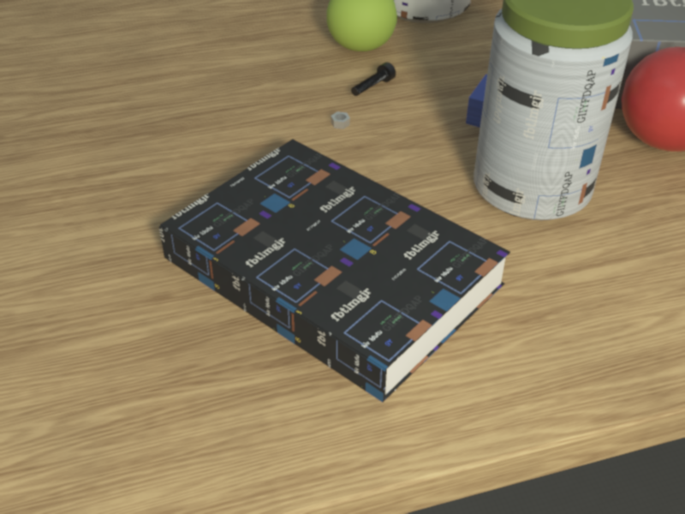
(1) Which sits further from the lens, the jar located at [550, 103] or the bolt located at [381, 75]?
Solution: the bolt
(2) Which is further into the scene, the nut located at [340, 120] or pixel [412, 319]?
Solution: the nut located at [340, 120]
(3) how far between pixel [38, 403] and the jar located at [550, 103]
Solution: 13.5 inches
(4) Please report the distance between the lens and the book located at [336, 264].
Solution: 21.0 inches
(5) From the camera, how far is pixel [39, 223]?
Solution: 23.7 inches
(6) What's the depth of pixel [429, 307] in this frame?
Solution: 20.0 inches
